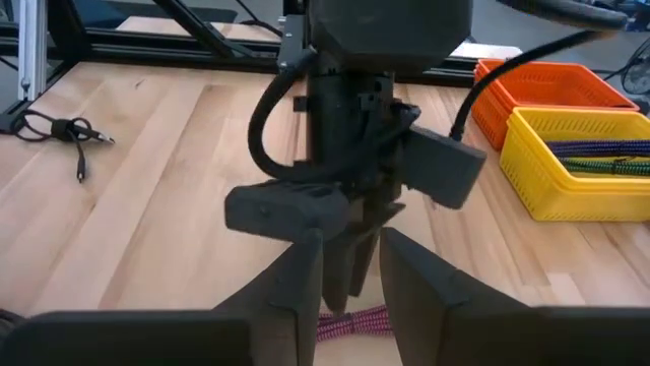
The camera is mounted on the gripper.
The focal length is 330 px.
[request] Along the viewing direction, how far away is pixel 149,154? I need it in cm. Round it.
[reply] approximately 36 cm
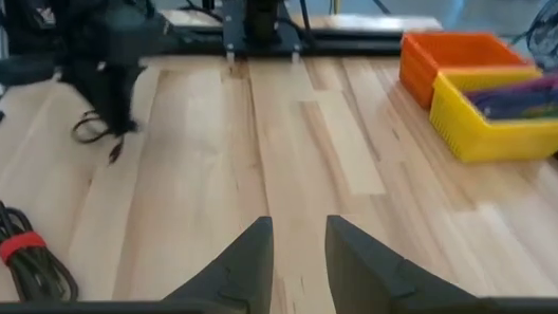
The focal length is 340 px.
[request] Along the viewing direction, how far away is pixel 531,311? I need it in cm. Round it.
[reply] approximately 4 cm
